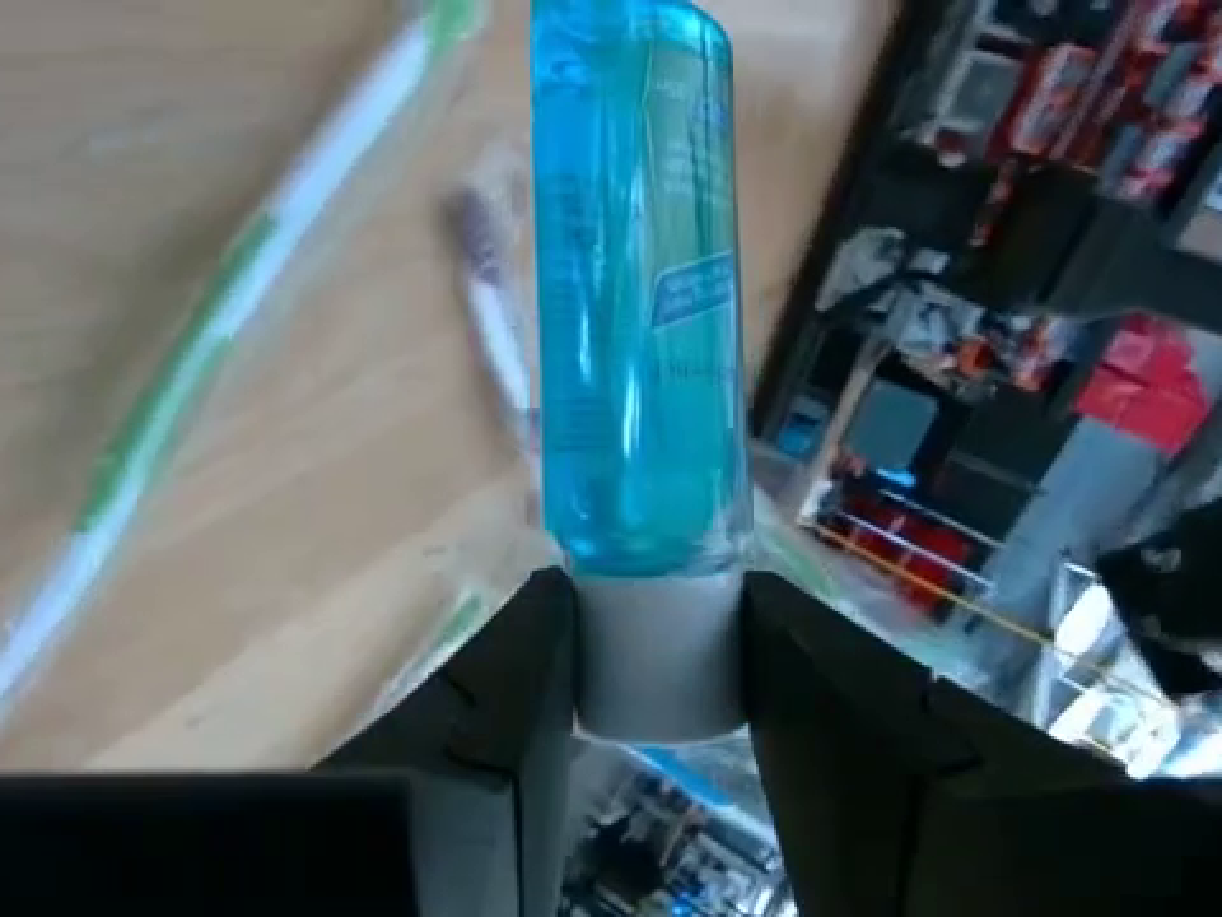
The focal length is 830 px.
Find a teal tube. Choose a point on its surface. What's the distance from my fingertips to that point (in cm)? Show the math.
Where the fingertips would meet: at (653, 603), depth: about 10.9 cm
Teal tube: at (632, 304), depth: about 9.8 cm
Forward = object depth - fingertip depth = 9.8 - 10.9 = -1.1 cm
Right of the fingertips: about -0.3 cm
Down from the fingertips: about -3.7 cm
Straight-line distance = sqrt(forward^2 + right^2 + down^2) = sqrt((-1.1)^2 + (-0.3)^2 + (-3.7)^2) = 3.9 cm
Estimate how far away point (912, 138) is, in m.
0.49
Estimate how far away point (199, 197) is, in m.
0.13
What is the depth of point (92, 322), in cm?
12.7
